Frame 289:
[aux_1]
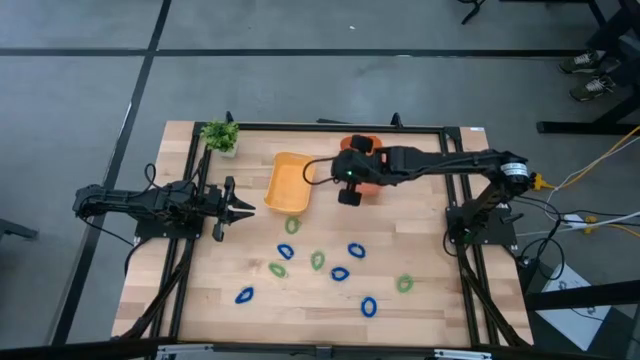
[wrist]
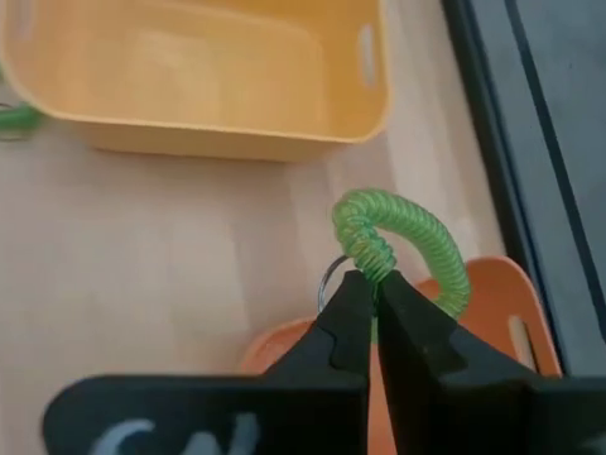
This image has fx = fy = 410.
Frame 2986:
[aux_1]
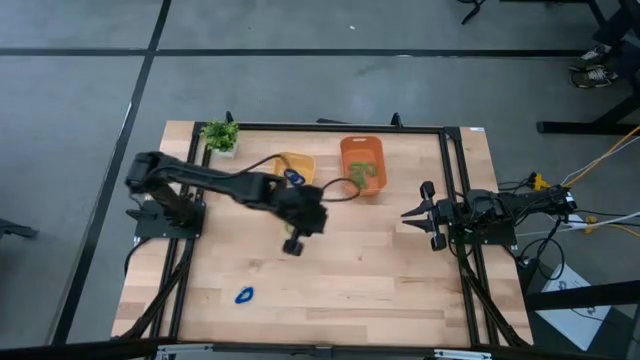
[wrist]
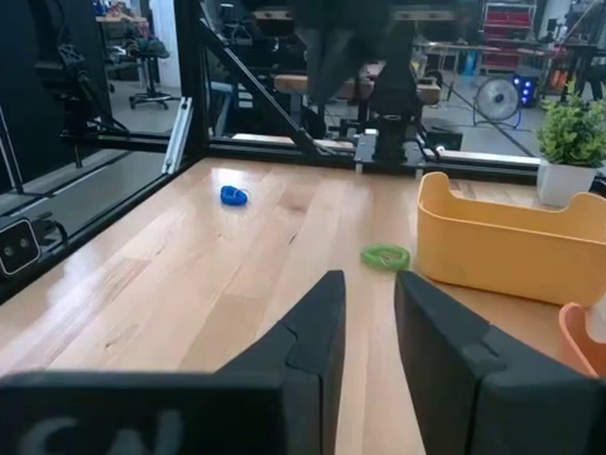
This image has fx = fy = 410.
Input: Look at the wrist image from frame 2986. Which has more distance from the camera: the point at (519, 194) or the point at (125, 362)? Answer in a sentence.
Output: Depth comparison of the point at (125, 362) and the point at (519, 194): the farther is the point at (519, 194).
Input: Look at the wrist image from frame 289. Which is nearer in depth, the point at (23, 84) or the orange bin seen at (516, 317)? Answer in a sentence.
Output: Between the point at (23, 84) and the orange bin seen at (516, 317), the one that comes first in depth is the point at (23, 84).
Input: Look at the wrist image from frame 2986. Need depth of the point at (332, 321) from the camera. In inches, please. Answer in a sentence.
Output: The estimated depth of the point at (332, 321) from the camera is 2.9 inches.
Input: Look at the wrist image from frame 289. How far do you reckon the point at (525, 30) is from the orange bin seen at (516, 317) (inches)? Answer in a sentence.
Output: The actual distance between the point at (525, 30) and the orange bin seen at (516, 317) is close to 72.7 inches.
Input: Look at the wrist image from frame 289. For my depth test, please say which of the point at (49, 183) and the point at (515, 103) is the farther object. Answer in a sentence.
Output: Of the point at (49, 183) and the point at (515, 103), the one with the larger depth is the point at (515, 103).
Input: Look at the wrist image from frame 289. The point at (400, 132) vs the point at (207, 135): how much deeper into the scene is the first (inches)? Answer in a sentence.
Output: The extra depth of the point at (400, 132) over the point at (207, 135) is 4.9 inches.
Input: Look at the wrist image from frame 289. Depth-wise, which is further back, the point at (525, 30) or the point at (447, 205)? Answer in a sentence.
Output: Between the point at (525, 30) and the point at (447, 205), the object deeper in the scene is the point at (525, 30).
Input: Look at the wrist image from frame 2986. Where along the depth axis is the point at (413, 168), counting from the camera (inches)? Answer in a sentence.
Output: The point at (413, 168) has a depth from the camera of 29.1 inches.
